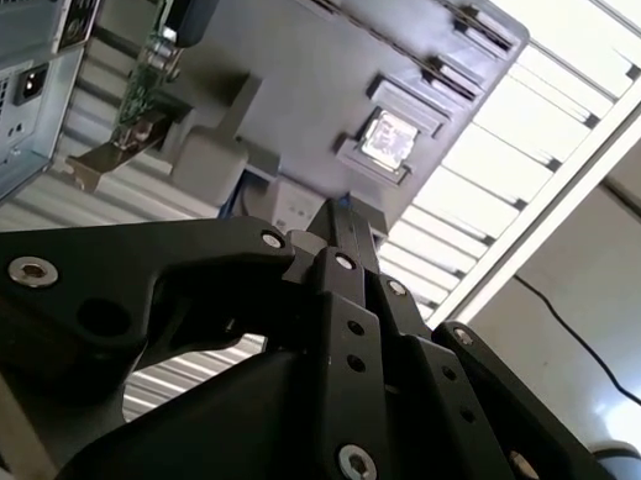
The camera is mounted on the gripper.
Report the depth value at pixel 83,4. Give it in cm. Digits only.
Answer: 28.9
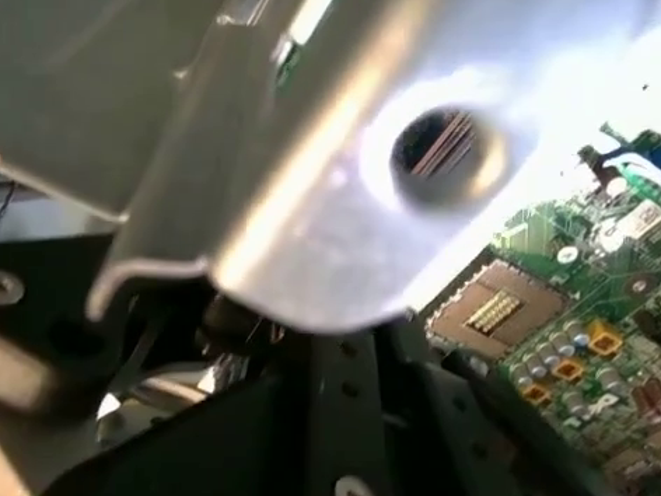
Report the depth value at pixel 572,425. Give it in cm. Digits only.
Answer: 26.3
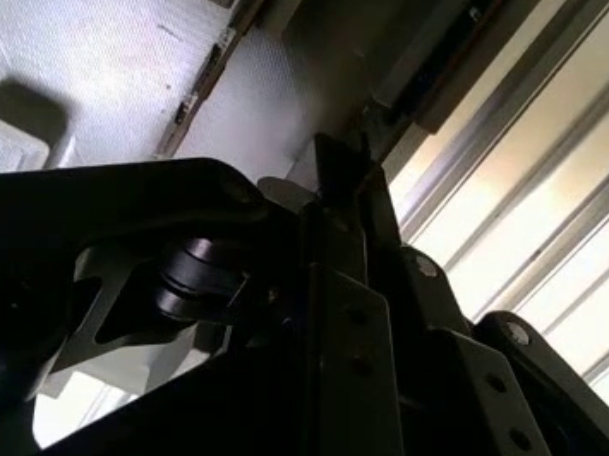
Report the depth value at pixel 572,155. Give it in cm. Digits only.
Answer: 16.6
